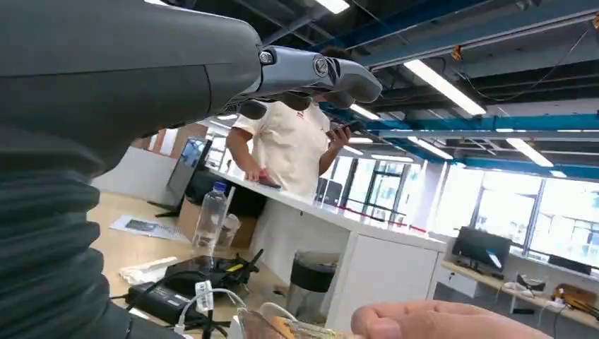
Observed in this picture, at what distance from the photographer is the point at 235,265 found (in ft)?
2.30

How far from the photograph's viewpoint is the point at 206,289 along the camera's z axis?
1.264ft
